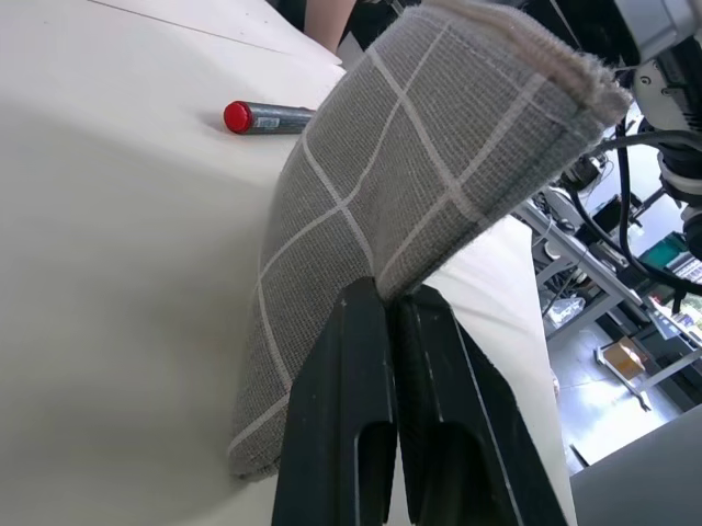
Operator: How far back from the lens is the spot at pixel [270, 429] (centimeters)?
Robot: 10.5
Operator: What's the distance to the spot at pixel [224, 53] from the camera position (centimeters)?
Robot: 31.1
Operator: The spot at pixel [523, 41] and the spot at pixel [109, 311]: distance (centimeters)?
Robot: 11.3
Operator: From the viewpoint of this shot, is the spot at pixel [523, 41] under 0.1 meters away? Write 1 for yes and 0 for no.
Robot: 1
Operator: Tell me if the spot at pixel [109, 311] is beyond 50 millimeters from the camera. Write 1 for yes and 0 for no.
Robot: 1
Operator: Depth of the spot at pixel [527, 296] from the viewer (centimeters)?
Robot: 36.8
